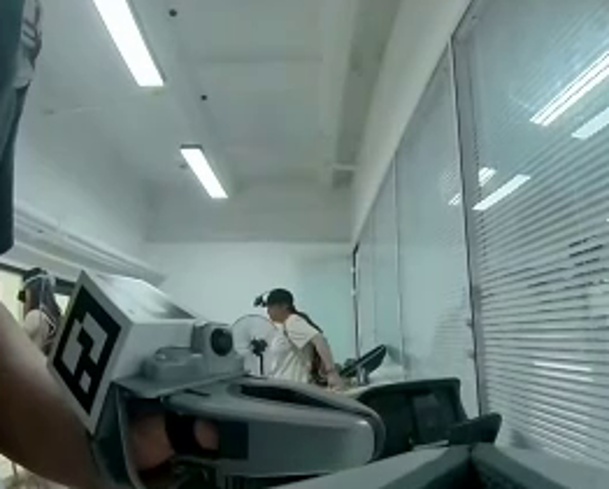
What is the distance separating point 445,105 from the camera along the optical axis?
1443 millimetres

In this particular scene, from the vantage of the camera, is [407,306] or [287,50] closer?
[407,306]

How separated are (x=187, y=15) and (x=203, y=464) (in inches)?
132.92

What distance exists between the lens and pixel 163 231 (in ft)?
19.330

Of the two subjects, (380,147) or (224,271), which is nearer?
(380,147)

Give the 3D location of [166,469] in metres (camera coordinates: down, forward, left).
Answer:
(0.116, 0.186, 0.085)

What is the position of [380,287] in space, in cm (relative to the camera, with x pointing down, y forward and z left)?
(37.3, 305.2, -63.4)

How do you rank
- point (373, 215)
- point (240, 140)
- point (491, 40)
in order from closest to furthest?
1. point (491, 40)
2. point (373, 215)
3. point (240, 140)

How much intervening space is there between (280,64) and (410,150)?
6.177 feet

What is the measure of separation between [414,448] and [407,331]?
4.529 feet

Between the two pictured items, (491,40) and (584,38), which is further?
(491,40)

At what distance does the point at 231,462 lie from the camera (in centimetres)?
16.7

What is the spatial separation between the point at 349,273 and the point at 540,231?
15.750ft

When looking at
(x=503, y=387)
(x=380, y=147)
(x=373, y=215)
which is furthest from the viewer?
(x=373, y=215)

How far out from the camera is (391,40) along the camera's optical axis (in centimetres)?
277.2

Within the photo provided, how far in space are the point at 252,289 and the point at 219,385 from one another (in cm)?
550.7

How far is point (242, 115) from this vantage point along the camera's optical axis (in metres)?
4.136

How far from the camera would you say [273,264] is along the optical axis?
5719 mm

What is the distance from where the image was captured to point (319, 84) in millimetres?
3568

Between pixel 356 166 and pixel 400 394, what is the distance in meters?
4.402

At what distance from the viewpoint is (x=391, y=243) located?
2557 mm

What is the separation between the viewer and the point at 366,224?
3.984 meters

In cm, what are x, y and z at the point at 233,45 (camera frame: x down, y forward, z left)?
(-169.1, 310.9, 71.4)
